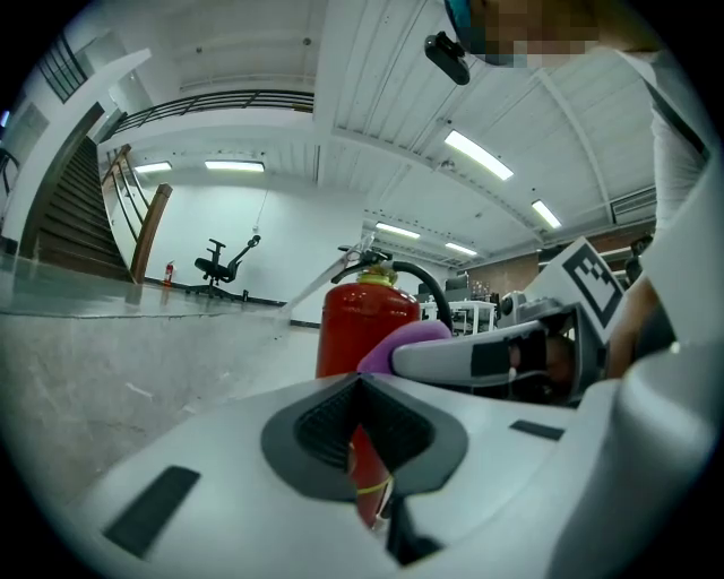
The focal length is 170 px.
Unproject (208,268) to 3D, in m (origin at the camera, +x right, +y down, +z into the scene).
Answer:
(-1.984, -0.284, 1.802)

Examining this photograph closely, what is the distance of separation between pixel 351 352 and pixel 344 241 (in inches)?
121.90

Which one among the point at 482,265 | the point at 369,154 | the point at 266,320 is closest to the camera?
the point at 266,320

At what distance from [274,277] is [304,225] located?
3.528ft

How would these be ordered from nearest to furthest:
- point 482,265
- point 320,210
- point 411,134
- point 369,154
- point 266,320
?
point 266,320, point 411,134, point 369,154, point 320,210, point 482,265

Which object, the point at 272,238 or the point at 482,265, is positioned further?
the point at 482,265

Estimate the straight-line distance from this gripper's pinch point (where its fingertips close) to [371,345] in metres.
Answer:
0.05

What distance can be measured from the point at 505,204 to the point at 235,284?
539.6cm

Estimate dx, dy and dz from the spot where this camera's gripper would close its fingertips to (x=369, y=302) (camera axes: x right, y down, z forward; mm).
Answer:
(1, -41, 60)

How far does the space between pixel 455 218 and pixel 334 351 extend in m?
4.63

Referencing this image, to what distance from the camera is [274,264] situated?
2.69m

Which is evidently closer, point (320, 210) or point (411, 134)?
point (411, 134)

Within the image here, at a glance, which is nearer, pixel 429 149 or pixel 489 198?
pixel 429 149

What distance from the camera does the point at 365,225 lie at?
463.5cm

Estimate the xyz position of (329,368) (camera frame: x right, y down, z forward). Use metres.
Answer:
(-0.032, 0.083, 0.171)

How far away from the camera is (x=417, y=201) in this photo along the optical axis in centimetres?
338.6

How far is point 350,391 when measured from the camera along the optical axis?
0.267 ft

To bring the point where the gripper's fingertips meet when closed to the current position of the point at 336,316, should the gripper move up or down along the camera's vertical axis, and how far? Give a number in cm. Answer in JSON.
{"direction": "up", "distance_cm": 2.6}

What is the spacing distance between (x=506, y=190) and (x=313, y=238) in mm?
3751

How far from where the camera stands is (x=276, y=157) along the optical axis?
240.8cm

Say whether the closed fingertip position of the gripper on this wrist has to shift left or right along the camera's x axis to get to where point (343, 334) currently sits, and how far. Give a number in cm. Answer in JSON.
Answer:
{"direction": "left", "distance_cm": 2.5}

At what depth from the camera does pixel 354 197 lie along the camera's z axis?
3.23 m

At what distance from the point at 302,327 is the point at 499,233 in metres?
5.35

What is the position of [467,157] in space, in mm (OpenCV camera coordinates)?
(1662, -2048, 1977)

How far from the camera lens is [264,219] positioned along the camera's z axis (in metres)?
2.70

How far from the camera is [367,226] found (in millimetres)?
4694

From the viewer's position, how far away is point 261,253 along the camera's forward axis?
8.677 ft
